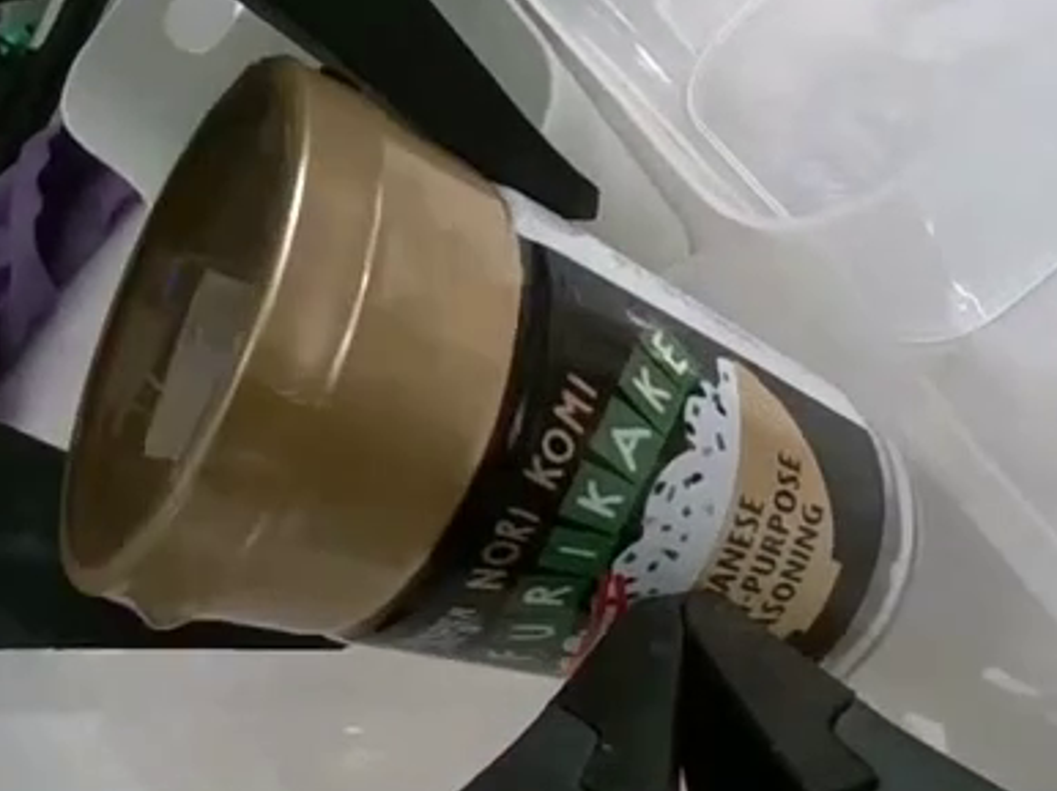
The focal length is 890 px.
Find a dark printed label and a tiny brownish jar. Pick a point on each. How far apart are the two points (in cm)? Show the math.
Dark printed label: pixel (677, 480), depth ≈ 10.7 cm
Tiny brownish jar: pixel (434, 444), depth ≈ 8.9 cm
Difference in the image plane ≈ 2.6 cm
Depth difference = 10.7 - 8.9 = 1.8 cm
Total distance = √(difference in the image plane² + depth difference²) = √(2.6² + 1.8²) = 3.2 cm
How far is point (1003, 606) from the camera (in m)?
0.18
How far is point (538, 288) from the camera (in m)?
0.10
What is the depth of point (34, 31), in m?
0.49
